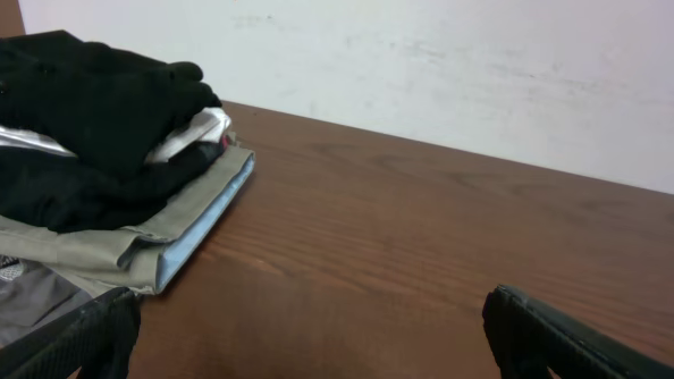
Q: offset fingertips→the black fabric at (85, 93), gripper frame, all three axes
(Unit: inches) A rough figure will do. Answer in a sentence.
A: To land the fingertips on the black fabric at (85, 93), translate the gripper 7 in to the left, 0 in up and 9 in forward.
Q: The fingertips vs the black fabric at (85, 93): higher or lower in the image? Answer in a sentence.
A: The fingertips are lower in the image.
